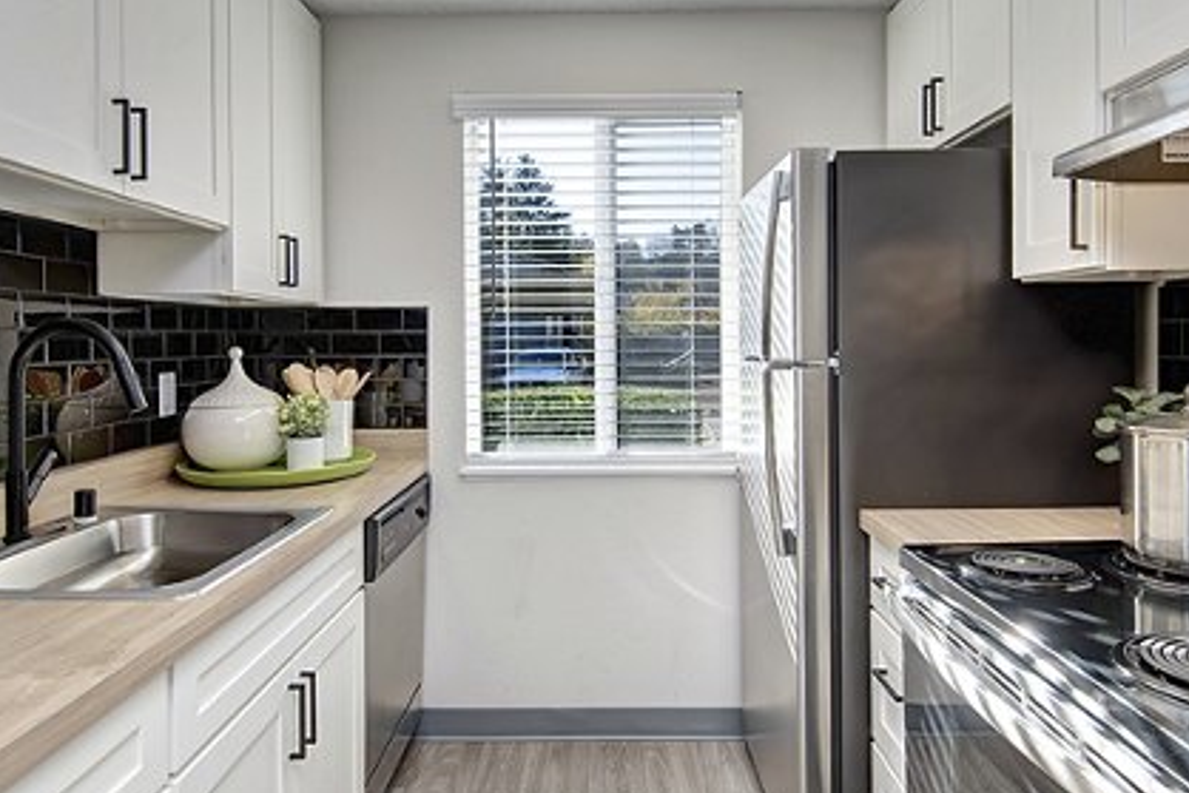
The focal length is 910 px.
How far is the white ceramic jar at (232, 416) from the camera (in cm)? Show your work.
Opposite edges: (231, 346), (231, 470)
True size ≈ 33.3 cm
Size in the image = 470 − 346 = 124 px
Distance = focal length × true size ÷ size in the image = 910 × 33.3 ÷ 124 = 244.4 cm
